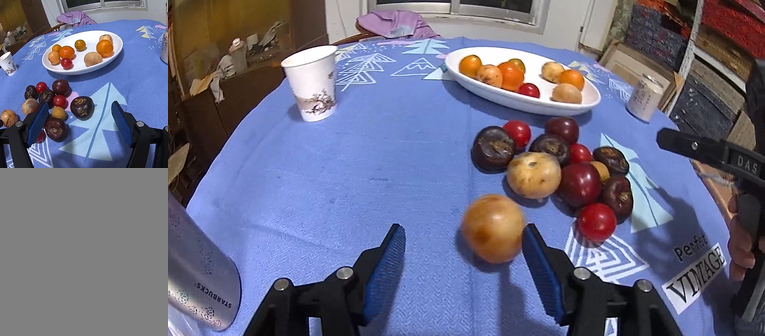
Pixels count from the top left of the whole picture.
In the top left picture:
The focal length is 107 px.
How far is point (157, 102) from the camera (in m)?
0.161
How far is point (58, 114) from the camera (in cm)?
17.8
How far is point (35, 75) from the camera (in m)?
0.326
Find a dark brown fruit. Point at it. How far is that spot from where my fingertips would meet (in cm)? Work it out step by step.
Where the fingertips would meet: pixel (81, 104), depth ≈ 12.9 cm
Dark brown fruit: pixel (82, 107), depth ≈ 17.7 cm
Ahead = object depth - fingertip depth = 17.7 - 12.9 = 4.8 cm
Right of the fingertips ≈ 0.2 cm
Down from the fingertips ≈ 2.0 cm
Straight-line distance = √(ahead² + right² + down²) = √(4.8² + 0.2² + 2.0²) = 5.2 cm
